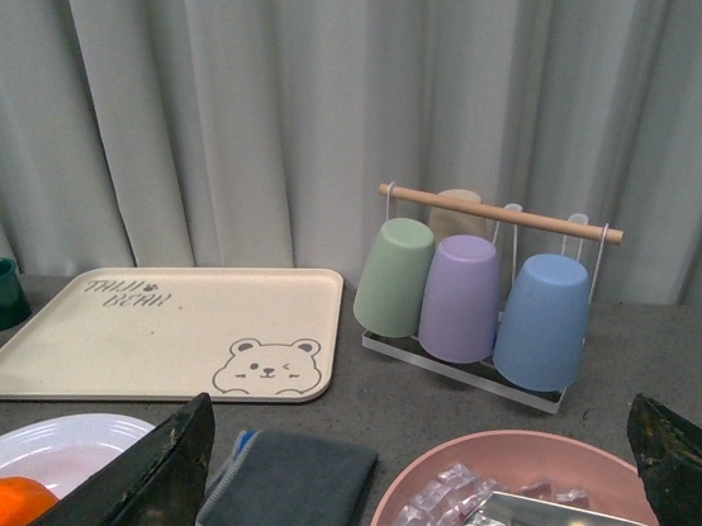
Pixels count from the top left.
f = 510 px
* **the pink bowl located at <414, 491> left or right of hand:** right
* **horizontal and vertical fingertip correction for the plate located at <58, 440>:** left 11 inches and down 10 inches
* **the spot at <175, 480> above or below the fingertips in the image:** below
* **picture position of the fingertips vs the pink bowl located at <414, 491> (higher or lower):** higher
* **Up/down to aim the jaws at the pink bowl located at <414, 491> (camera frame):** down
